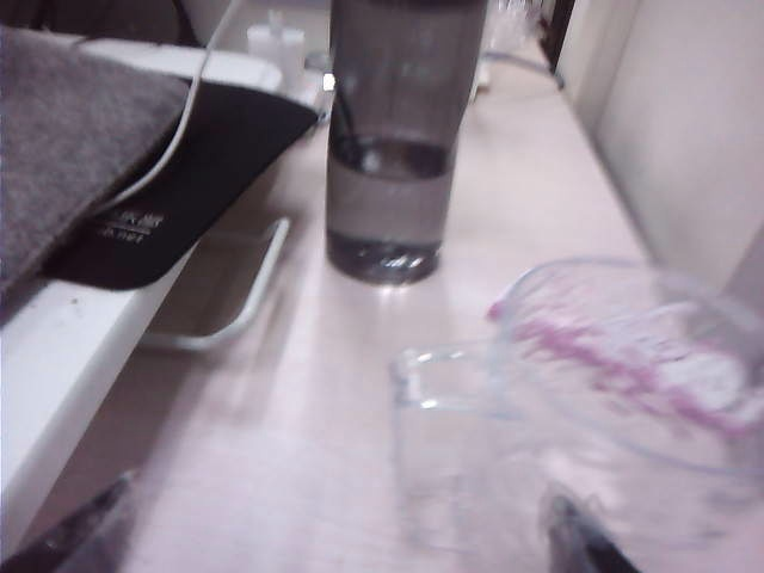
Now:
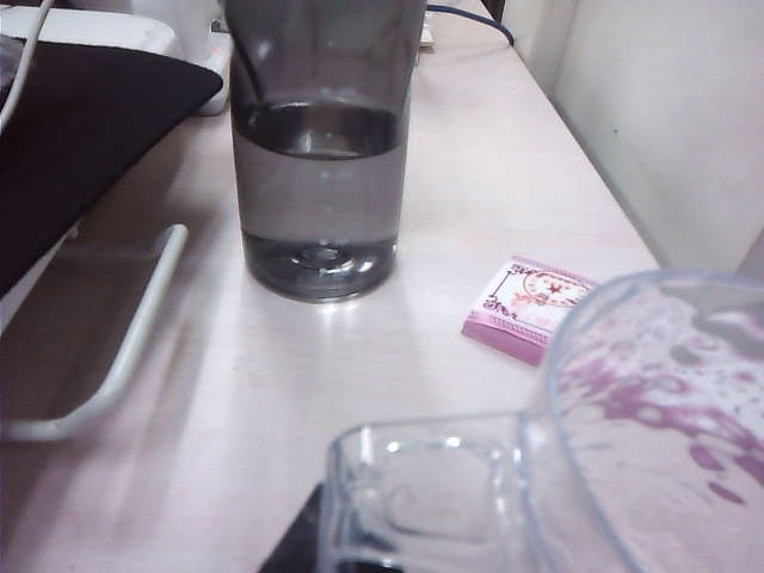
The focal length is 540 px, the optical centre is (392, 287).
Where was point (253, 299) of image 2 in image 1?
[330, 278]
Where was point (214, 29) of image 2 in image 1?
[305, 67]
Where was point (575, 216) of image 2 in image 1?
[593, 237]
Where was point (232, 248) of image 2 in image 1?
[315, 241]
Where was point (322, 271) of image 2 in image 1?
[382, 263]
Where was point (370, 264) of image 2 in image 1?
[419, 261]
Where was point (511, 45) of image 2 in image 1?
[559, 91]
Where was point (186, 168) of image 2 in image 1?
[281, 179]
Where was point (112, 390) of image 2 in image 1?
[246, 320]
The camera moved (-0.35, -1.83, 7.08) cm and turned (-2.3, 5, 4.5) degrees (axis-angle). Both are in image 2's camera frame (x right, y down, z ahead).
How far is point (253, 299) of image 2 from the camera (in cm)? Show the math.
Same point in image 1: (330, 278)
Lens distortion: small
With the camera's turn undone = (330, 278) rotated by (2.3, -5, -4.5) degrees = (280, 263)
Parallax in y = 263 - 299 = -36 px
Pixels from centre = 263 - 287 = -24 px
Depth = (focal length × move down - pixels from centre × move ahead) / parallax = (540 × (-1.83) - (-24) × 7.08) / (-36) = (-988.2 - (-169.92)) / (-36) = -818.28 / (-36) = 22.7 cm
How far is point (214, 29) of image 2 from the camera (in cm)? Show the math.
Same point in image 1: (305, 67)
Lens distortion: small
With the camera's turn undone = (305, 67) rotated by (2.3, -5, -4.5) degrees = (235, 46)
Parallax in x = 235 - 214 = 21 px
Pixels from centre = 235 - 392 = -157 px
Depth = (focal length × move right - pixels from centre × move ahead) / parallax = (540 × (-0.35) - (-157) × 7.08) / 21 = (-189 - (-1111.56)) / 21 = 922.56 / 21 = 43.9 cm
